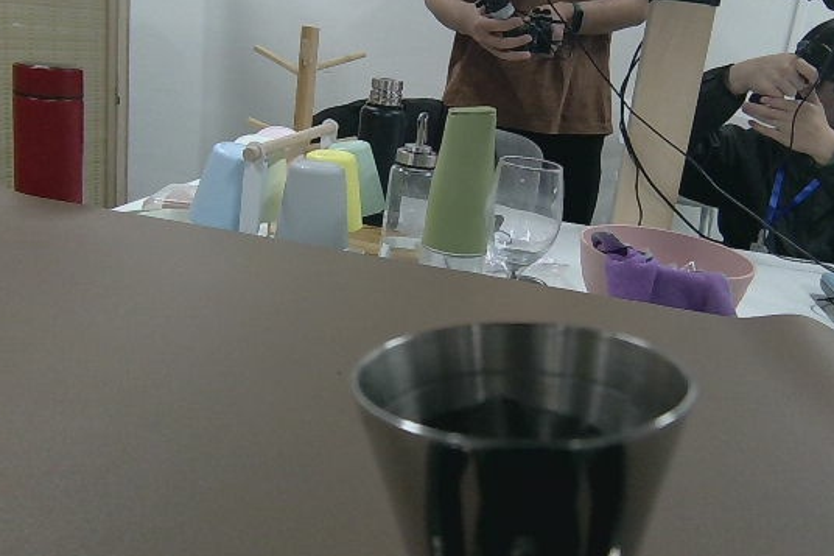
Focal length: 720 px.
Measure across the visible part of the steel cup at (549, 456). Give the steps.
True size ~ 7.6 cm
Edges: (377, 456), (671, 456)
Apparent size = 671 - 377 = 294 px
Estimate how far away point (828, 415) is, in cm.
45.7
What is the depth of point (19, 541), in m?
0.27
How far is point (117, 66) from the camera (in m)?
1.81
